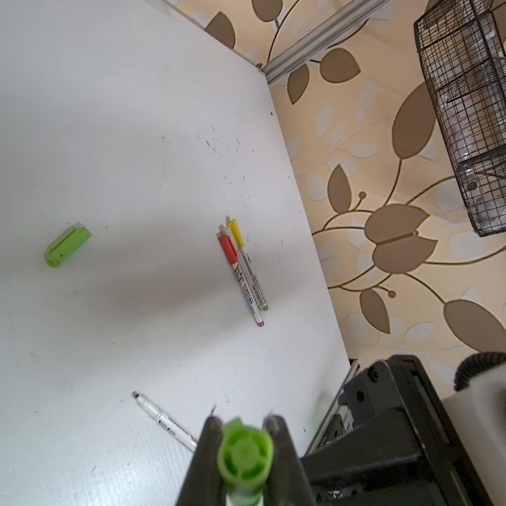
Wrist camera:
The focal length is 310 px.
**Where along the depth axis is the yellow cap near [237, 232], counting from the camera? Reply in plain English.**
The z-distance from the camera to the yellow cap near [237, 232] is 45.8 centimeters.

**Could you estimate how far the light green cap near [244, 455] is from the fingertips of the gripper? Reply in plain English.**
The Euclidean distance from the gripper fingertips to the light green cap near [244, 455] is 3.0 centimeters.

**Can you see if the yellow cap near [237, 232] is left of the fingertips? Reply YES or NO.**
YES

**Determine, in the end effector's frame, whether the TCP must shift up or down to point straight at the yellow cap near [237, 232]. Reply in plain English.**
In the end effector's frame, pointing straight at the yellow cap near [237, 232] requires the gripper to move down.

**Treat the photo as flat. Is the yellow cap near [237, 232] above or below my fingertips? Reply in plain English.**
The yellow cap near [237, 232] appears above the fingertips in the photo.

